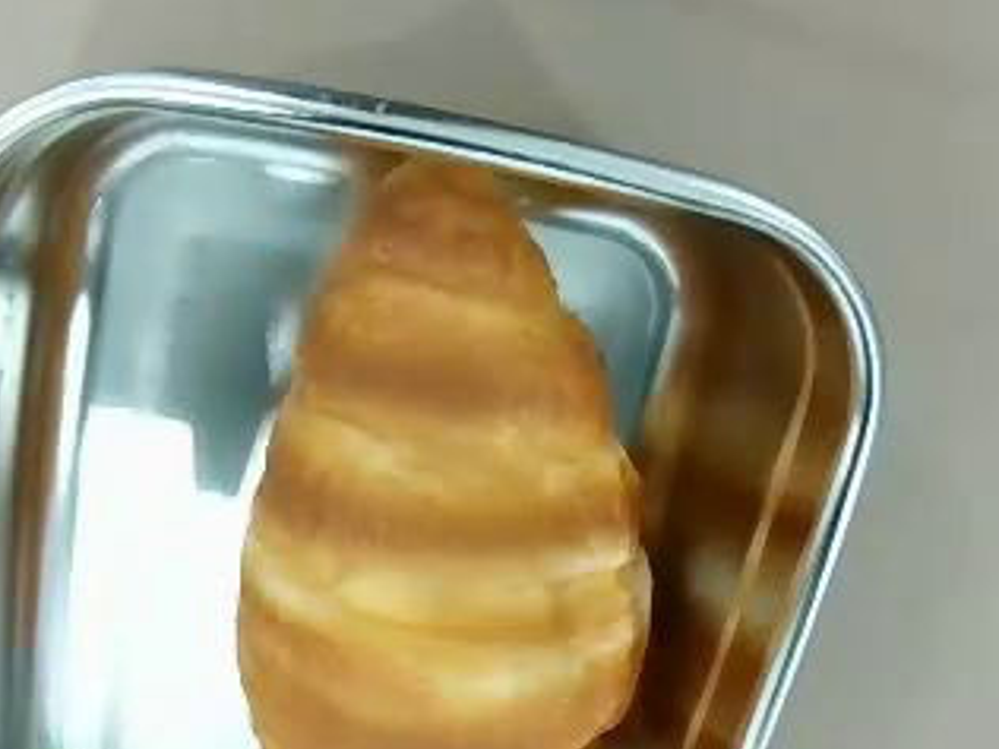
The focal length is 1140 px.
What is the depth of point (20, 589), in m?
0.188
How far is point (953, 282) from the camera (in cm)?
19.7
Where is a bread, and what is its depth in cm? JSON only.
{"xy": [447, 586], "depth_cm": 16.2}
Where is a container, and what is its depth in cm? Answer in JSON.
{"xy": [121, 244], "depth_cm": 18.0}
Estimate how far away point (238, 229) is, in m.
0.181
